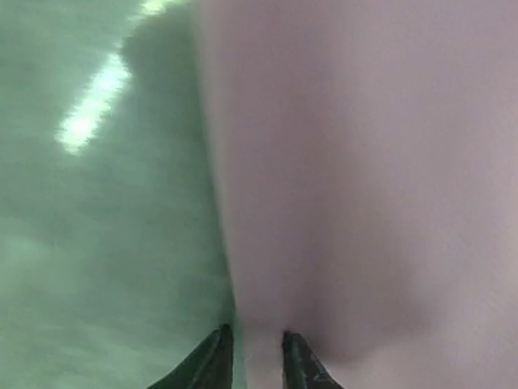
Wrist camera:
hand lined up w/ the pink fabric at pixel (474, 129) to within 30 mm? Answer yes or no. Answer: No.
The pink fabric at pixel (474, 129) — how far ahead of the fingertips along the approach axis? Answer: The pink fabric at pixel (474, 129) is 2.3 cm ahead.
